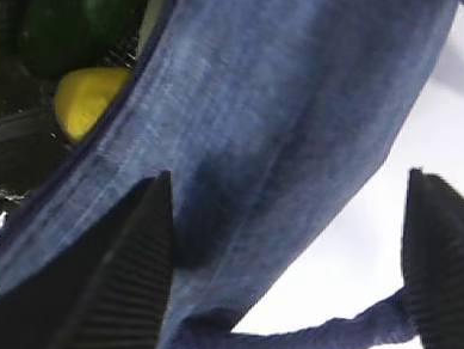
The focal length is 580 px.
Prompt: In the end effector's frame, what displacement reaches the dark green cucumber at (87, 5) in meters?
Response: left 0.066, up 0.017, forward 0.098

Prompt: how far is the hand from the yellow lemon at (87, 90) at the finger tips
Use meters.
Response: 0.120

